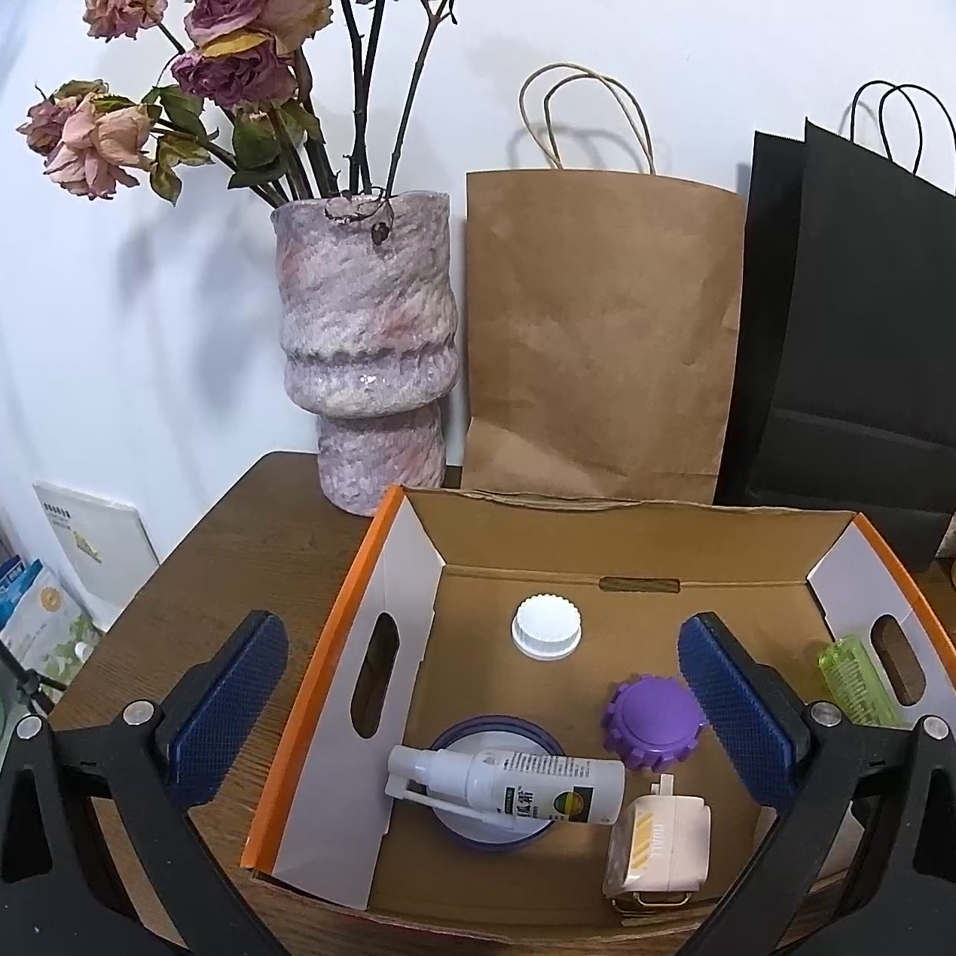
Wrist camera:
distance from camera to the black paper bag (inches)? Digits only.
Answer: 9.9
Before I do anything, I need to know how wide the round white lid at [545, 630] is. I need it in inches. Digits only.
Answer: 1.5
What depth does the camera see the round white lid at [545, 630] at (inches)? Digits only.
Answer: 9.7
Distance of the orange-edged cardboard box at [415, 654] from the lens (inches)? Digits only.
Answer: 9.3
